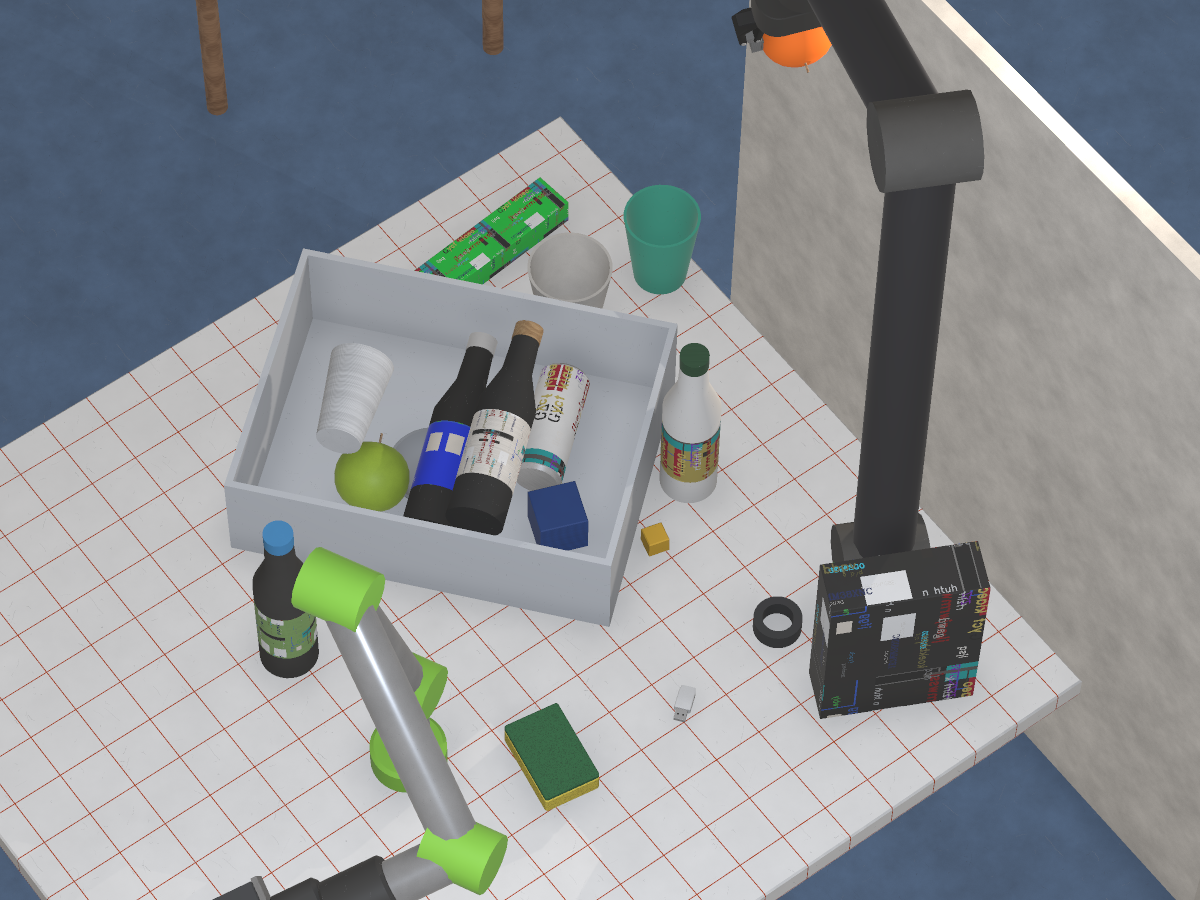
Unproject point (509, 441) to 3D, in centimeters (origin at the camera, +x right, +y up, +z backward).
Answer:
(-9.2, 0.9, -449.8)

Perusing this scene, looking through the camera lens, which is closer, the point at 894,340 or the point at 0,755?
the point at 894,340

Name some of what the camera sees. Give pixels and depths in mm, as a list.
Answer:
- cup [661,236]: 4754 mm
- bottle [497,439]: 4494 mm

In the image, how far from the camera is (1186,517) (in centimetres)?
473.9

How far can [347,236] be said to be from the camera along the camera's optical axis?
580.3cm

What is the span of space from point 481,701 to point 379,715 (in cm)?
50.8

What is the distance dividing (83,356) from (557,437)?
127.8 cm

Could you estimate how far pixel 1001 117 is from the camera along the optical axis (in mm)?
4612

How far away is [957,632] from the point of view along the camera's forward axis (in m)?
4.369

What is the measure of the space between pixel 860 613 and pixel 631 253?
58.6 centimetres

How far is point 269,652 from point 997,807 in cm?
123.7

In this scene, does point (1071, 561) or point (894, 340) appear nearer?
point (894, 340)

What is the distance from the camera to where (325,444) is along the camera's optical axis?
4523mm

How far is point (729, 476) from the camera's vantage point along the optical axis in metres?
4.623

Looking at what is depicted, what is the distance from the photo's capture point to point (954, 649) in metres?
4.397

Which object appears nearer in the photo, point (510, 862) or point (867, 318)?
point (510, 862)

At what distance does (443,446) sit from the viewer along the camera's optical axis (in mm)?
4532

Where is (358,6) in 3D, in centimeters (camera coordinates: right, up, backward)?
(-32.7, 60.0, -600.8)
